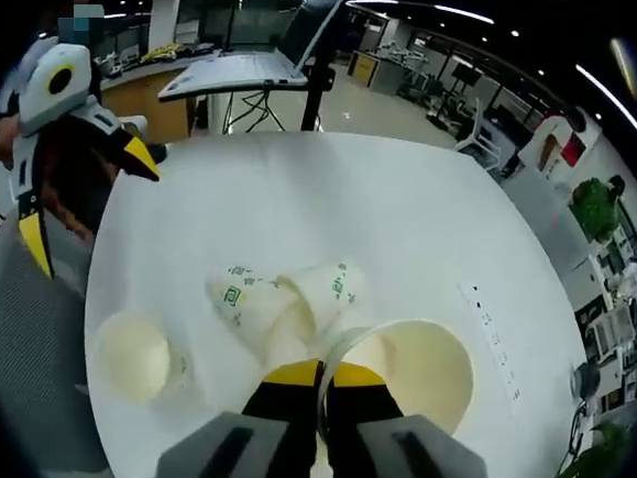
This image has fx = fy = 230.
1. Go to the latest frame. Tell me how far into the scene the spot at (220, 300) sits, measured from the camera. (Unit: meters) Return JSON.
{"result_m": 0.2}
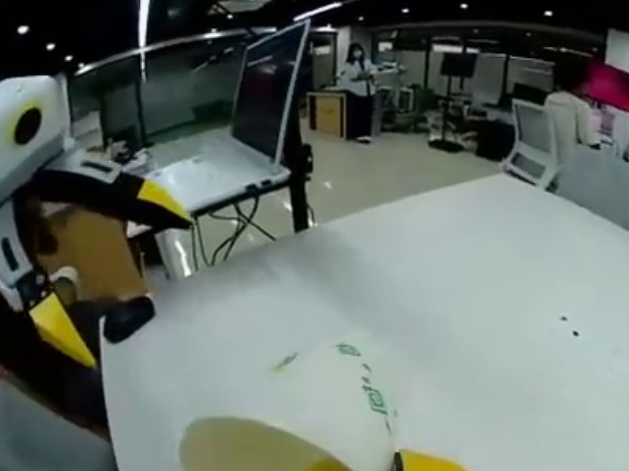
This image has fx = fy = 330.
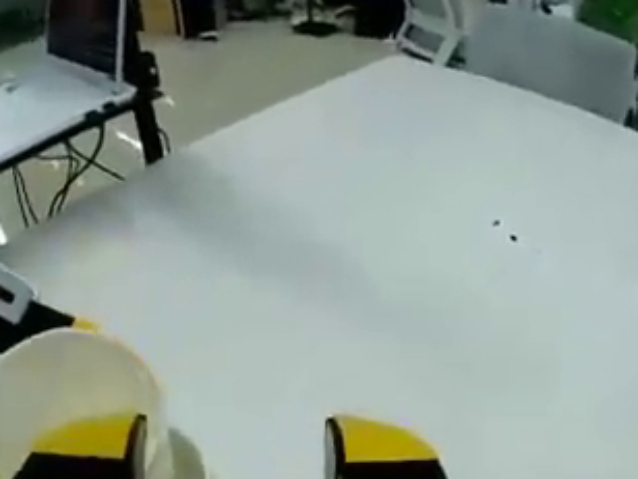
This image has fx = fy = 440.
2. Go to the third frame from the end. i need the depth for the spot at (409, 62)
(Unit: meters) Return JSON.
{"result_m": 3.4}
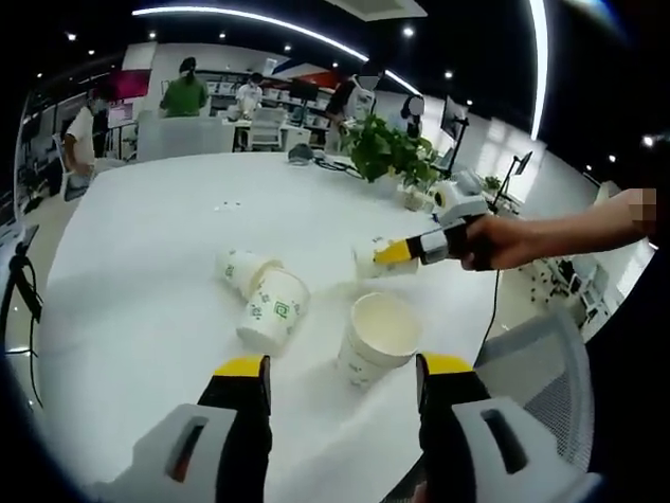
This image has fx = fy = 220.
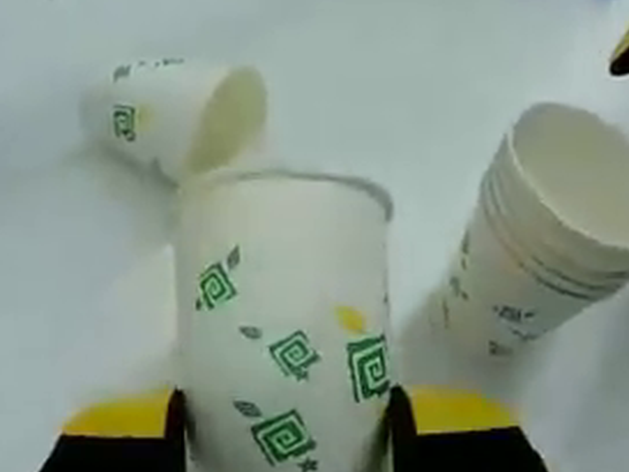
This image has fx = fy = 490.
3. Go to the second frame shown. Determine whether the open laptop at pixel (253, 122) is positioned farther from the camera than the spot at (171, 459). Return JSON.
{"result": true}
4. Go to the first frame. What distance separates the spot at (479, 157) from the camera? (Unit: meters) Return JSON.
{"result_m": 1.6}
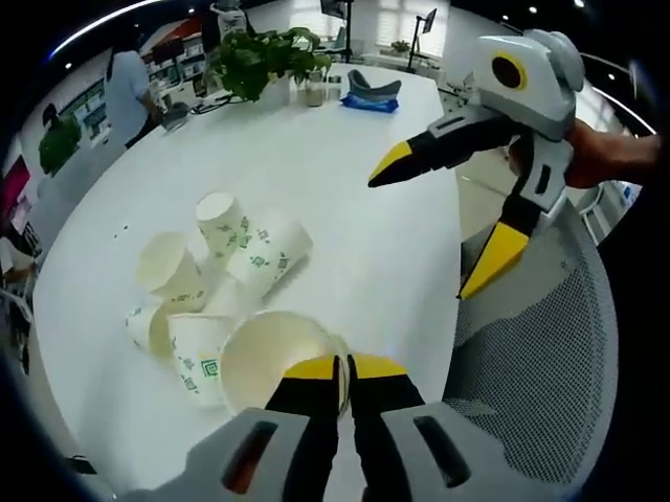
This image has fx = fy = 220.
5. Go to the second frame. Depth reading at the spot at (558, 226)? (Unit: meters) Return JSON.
{"result_m": 0.7}
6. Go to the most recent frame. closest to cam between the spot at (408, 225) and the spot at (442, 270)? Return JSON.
{"result": "spot at (442, 270)"}
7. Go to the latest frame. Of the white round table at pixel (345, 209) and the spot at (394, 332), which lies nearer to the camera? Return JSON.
{"result": "spot at (394, 332)"}
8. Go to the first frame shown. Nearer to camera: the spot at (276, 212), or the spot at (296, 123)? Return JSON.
{"result": "spot at (276, 212)"}
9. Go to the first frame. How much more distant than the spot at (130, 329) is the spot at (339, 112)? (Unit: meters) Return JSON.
{"result_m": 2.4}
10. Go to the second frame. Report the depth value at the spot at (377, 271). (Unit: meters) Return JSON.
{"result_m": 0.5}
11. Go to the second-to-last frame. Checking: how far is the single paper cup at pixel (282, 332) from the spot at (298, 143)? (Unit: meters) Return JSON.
{"result_m": 0.2}
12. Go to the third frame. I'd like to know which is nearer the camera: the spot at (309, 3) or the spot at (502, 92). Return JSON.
{"result": "spot at (502, 92)"}
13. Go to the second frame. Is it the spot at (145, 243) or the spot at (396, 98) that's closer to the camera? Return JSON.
{"result": "spot at (145, 243)"}
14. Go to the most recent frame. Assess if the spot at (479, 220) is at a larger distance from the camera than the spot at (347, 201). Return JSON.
{"result": true}
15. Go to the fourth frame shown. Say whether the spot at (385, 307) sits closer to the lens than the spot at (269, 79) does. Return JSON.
{"result": true}
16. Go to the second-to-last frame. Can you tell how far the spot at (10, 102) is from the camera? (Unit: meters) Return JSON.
{"result_m": 0.3}
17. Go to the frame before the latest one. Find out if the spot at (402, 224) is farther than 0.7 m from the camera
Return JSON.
{"result": false}
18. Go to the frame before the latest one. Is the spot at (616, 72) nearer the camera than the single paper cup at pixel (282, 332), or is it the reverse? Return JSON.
{"result": "single paper cup at pixel (282, 332)"}
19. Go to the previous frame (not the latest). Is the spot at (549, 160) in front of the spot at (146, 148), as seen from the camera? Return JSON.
{"result": true}
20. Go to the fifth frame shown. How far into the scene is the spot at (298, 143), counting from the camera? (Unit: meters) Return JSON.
{"result_m": 0.3}
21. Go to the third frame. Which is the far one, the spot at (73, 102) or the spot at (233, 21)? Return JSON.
{"result": "spot at (233, 21)"}
